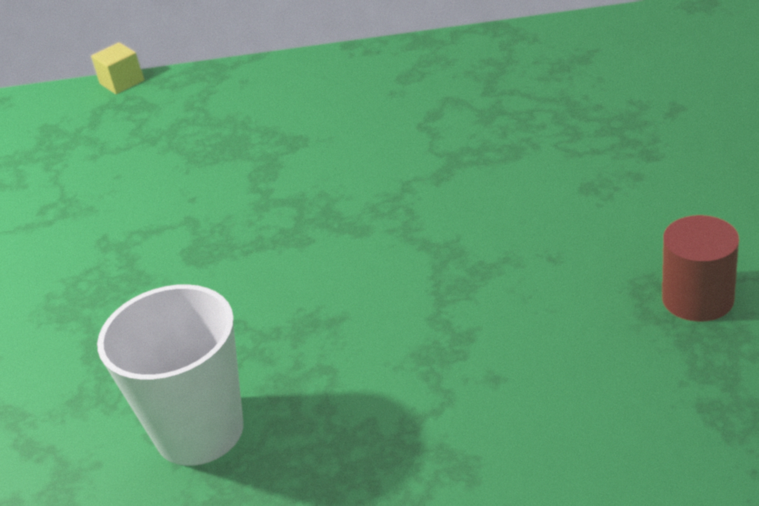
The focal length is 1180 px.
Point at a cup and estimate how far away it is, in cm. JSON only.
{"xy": [186, 397], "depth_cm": 61.4}
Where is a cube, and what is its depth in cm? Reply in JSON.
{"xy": [118, 68], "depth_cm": 98.3}
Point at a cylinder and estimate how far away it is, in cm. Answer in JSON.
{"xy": [700, 267], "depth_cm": 66.6}
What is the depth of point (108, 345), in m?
0.63
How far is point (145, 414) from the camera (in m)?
0.63
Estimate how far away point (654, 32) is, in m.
0.95
